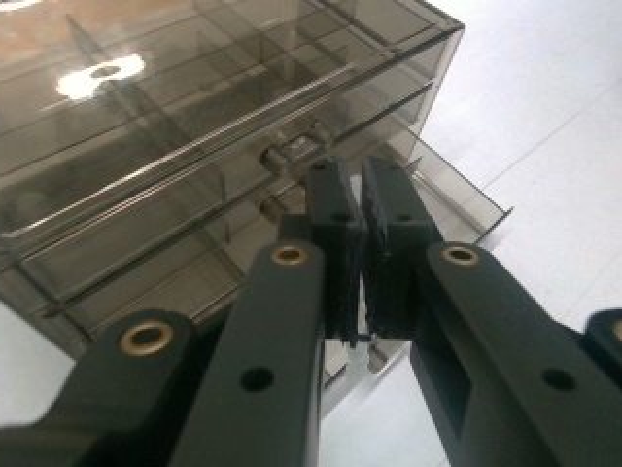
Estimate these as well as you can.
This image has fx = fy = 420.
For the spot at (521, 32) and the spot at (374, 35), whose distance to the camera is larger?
The spot at (521, 32).
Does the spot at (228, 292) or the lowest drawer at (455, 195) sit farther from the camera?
That's the lowest drawer at (455, 195).
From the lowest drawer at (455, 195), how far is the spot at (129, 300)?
Just about 21.4 centimetres.
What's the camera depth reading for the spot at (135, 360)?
Its depth is about 5.9 centimetres.
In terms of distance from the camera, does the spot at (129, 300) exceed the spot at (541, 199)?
No
